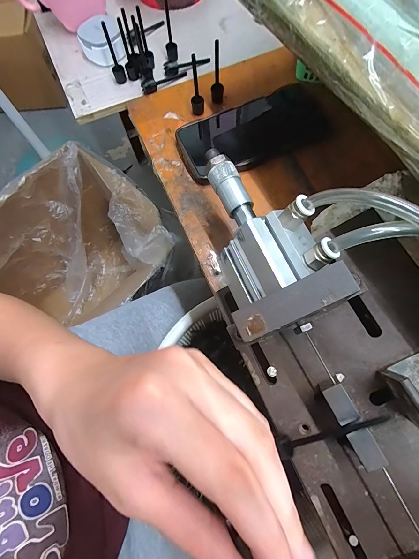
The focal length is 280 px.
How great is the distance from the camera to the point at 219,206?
293 mm

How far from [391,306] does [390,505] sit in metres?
0.131

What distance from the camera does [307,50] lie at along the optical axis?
187mm

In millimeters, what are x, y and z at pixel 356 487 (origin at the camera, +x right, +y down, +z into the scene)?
(101, 142, 189)

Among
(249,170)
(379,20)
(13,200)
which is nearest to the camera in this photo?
(379,20)

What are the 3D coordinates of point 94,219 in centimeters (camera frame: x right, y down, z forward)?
(-36.3, -19.1, 87.7)

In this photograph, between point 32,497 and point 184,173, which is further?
point 184,173

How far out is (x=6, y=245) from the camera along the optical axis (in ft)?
2.238

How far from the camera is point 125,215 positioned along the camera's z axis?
0.647 metres

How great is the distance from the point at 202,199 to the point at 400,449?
26.6 centimetres

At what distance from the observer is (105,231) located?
0.909 m

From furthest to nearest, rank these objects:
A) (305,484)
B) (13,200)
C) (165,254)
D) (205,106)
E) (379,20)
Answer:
(13,200), (165,254), (205,106), (305,484), (379,20)

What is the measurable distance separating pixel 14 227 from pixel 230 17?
643 millimetres

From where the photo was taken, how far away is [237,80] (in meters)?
0.346

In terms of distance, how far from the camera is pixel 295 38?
0.190m

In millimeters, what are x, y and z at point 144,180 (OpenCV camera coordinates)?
(-272, -412, 1150)

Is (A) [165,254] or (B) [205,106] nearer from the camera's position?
(B) [205,106]

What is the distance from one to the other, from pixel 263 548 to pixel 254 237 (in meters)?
0.146

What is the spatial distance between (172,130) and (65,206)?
544mm

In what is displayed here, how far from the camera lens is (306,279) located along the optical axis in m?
0.158

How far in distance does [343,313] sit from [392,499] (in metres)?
0.123

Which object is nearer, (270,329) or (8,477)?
(270,329)

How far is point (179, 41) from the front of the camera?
363mm
